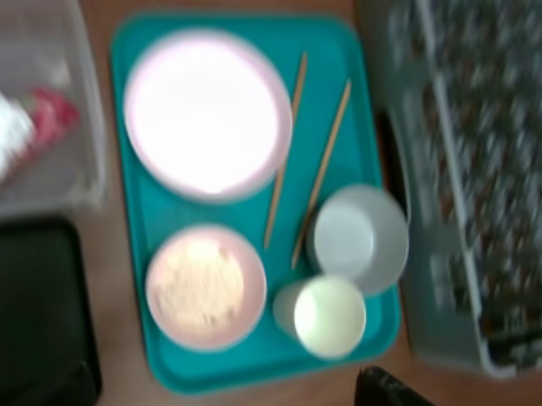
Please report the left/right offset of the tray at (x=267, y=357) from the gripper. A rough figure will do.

right: 5 cm

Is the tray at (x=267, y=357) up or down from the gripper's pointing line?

down

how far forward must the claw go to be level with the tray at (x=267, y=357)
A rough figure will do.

about 29 cm

